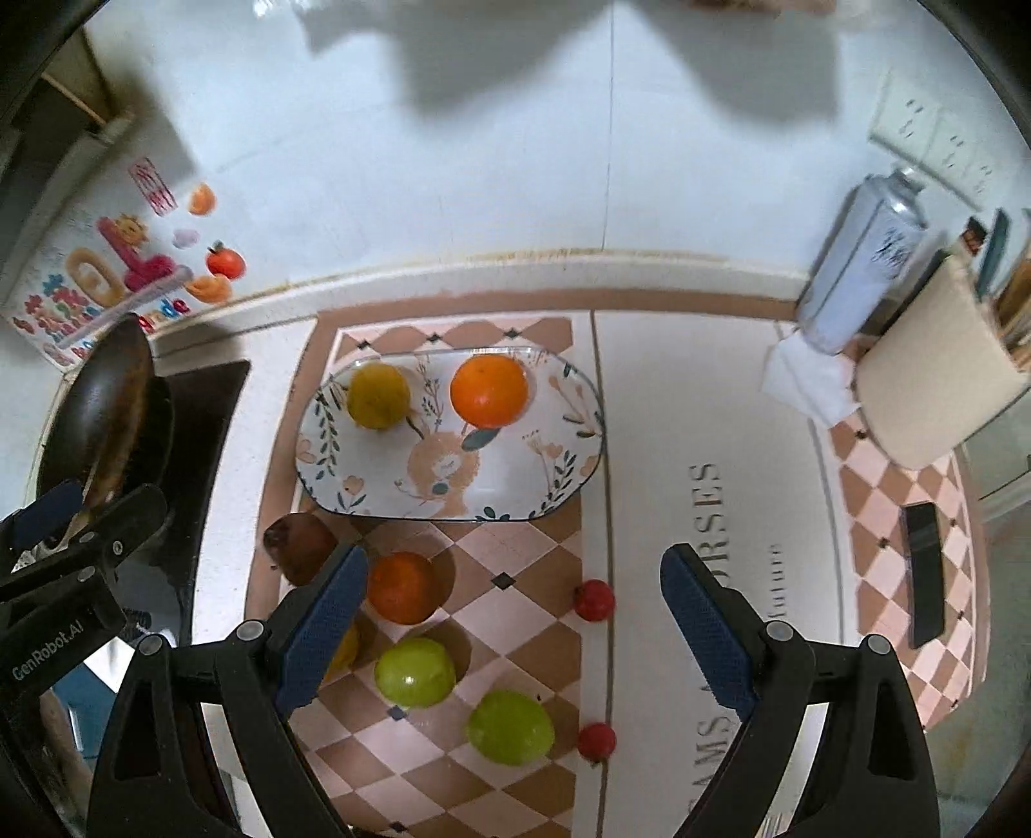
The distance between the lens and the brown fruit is 27 centimetres.
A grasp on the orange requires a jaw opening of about 7 centimetres.
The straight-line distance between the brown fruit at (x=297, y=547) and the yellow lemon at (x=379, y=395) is 14 centimetres.
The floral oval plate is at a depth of 31 centimetres.
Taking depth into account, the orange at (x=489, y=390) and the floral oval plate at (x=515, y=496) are 9 centimetres apart.
